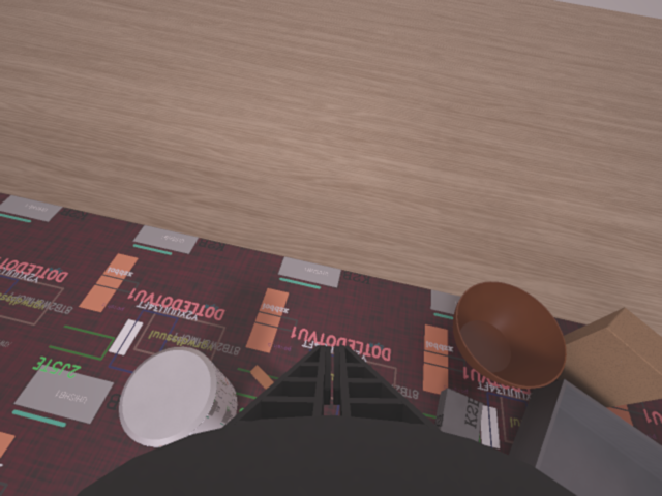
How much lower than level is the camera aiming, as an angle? 55 degrees
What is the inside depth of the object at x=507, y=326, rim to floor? 59 mm
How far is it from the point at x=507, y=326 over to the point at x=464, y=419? 143 mm
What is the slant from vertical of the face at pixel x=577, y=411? 0 degrees
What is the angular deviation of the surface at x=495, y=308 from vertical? 30 degrees
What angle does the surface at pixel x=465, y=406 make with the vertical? 90 degrees
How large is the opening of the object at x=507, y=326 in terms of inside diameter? 122 mm
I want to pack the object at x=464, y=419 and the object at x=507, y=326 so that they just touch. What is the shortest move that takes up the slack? 27 mm
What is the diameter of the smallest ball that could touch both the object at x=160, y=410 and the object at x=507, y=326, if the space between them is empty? 251 mm
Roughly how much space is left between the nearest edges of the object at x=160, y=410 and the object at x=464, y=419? 217 mm
